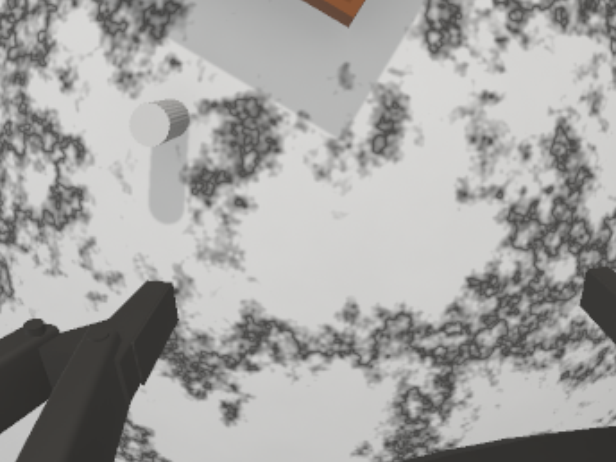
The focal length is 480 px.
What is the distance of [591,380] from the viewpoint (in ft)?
0.892

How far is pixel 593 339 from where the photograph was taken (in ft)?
0.857

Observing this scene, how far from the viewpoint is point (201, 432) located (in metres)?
0.288

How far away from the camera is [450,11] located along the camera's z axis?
204 mm

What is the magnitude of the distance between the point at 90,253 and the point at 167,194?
2.42 inches

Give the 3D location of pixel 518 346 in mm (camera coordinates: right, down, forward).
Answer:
(123, 73, 262)

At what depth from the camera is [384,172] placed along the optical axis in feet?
0.757

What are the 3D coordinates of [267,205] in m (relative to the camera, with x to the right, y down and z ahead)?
(-0.020, -0.013, 0.238)

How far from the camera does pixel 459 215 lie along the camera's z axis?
23.7 centimetres

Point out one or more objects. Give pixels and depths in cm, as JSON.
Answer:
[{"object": "cap", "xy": [158, 122], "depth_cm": 19.5}]

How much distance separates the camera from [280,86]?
219mm

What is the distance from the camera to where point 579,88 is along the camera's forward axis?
0.213 m
